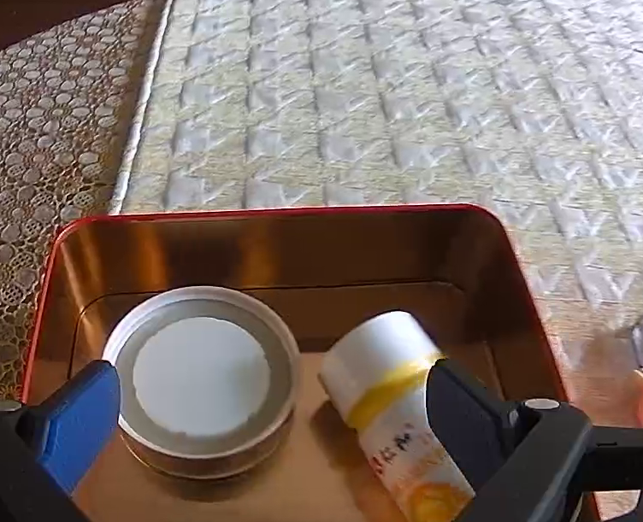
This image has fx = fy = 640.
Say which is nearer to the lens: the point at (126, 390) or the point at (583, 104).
the point at (126, 390)
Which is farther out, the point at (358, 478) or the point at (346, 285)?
the point at (346, 285)
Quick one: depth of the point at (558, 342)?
29.1 cm
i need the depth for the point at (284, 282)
28.3 cm
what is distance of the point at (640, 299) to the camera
30.9 cm
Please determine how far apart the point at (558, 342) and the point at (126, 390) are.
19.6 cm
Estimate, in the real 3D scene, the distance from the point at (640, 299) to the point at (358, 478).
17.9 cm
